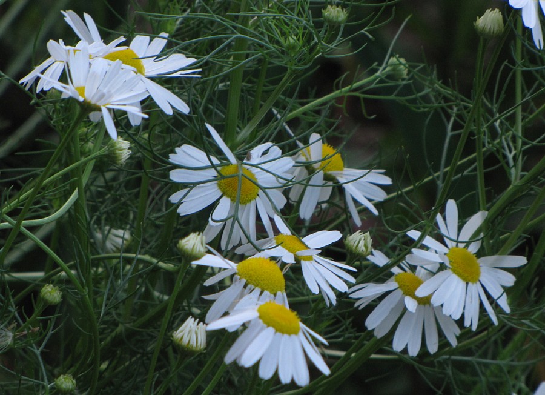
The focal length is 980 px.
Q: Does the bright white flower at (463, 269) fit in 2.3 inches of space side to side? Reply YES or NO.
A: YES
